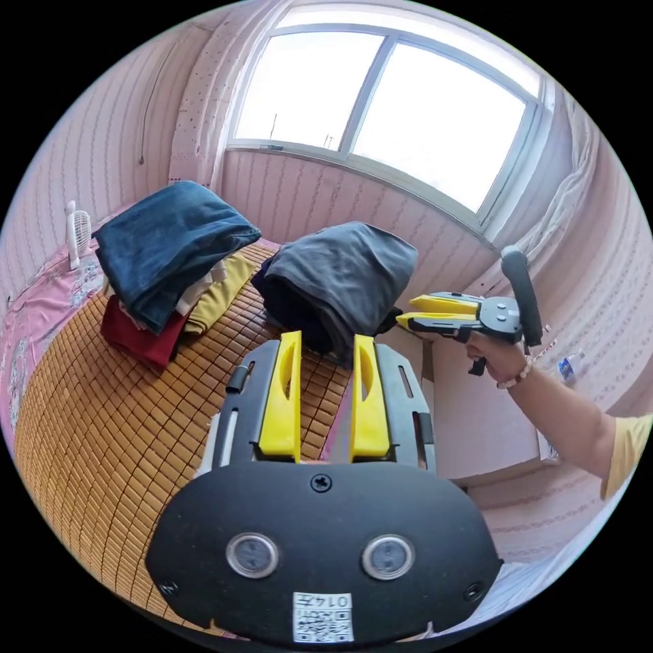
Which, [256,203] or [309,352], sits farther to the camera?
[256,203]

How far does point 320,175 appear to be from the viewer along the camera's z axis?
3.460 feet

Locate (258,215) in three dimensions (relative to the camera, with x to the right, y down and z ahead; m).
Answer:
(-0.583, -0.978, 1.373)

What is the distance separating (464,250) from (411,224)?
0.411 m

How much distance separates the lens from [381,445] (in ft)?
0.201

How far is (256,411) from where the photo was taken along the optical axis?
7.1 centimetres

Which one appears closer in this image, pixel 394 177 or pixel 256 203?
pixel 394 177

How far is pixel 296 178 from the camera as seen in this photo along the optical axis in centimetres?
110.3

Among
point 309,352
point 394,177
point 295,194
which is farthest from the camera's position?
point 295,194

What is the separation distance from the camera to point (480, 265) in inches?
41.11

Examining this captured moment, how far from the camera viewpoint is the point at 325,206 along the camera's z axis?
120.4 centimetres

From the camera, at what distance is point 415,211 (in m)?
1.028

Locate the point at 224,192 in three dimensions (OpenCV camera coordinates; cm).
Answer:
(-90.7, -122.9, 126.0)

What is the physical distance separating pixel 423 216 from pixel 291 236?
1.008 metres

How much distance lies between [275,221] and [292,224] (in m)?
0.159

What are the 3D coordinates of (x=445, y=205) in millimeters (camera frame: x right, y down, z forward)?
(801, -866, 992)

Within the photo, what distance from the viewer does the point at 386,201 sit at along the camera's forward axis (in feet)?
3.462

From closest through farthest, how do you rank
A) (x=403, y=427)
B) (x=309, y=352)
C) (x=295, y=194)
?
(x=403, y=427), (x=309, y=352), (x=295, y=194)

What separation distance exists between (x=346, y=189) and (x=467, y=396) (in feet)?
4.937

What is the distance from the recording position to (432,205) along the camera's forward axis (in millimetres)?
963

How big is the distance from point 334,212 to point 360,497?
1483 millimetres

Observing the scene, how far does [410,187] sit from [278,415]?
1.492 metres

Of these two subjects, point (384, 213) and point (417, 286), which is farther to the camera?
point (417, 286)
